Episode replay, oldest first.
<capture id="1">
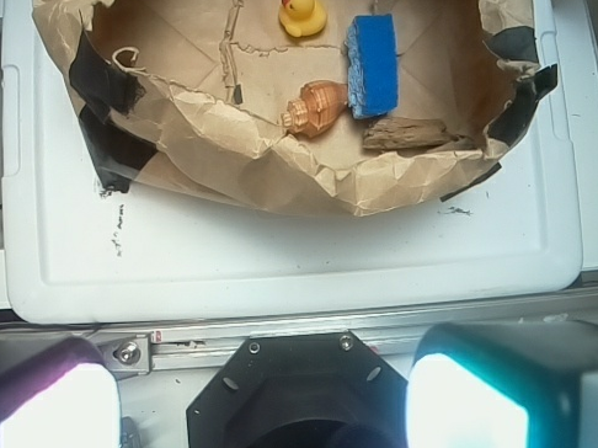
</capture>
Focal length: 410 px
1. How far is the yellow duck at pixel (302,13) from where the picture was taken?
271 mm
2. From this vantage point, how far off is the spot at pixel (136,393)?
269 mm
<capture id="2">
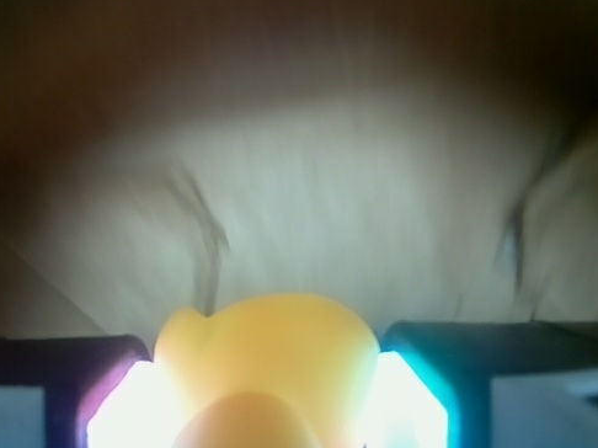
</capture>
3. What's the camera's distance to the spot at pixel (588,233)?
137 mm
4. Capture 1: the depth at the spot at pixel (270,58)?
287 mm
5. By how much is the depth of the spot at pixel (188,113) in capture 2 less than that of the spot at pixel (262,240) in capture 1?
146 mm
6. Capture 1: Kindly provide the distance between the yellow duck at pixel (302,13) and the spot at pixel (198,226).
161 mm
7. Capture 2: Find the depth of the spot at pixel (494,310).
135 mm
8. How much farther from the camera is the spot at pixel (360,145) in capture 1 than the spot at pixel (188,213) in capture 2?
152 mm
